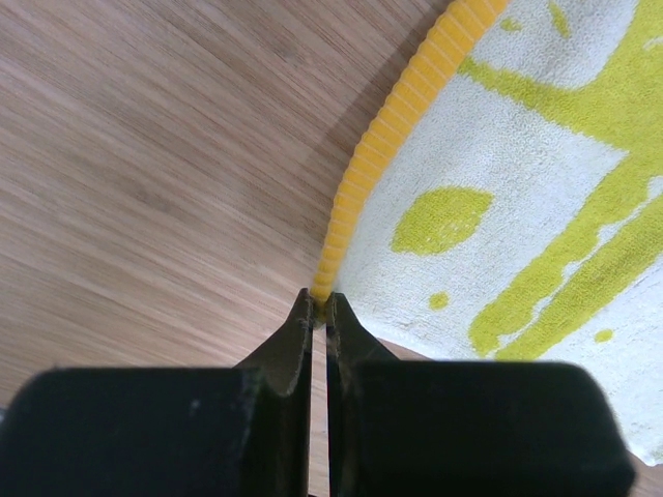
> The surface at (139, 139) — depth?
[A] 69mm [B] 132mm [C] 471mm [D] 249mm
[B] 132mm
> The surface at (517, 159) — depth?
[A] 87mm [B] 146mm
[B] 146mm
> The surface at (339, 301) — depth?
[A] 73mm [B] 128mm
[B] 128mm
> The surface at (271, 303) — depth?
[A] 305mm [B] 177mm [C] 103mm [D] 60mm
[B] 177mm
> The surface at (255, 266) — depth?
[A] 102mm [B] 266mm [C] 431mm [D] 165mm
[D] 165mm
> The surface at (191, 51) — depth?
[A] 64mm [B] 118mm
[B] 118mm
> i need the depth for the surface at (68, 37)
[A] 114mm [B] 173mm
[A] 114mm
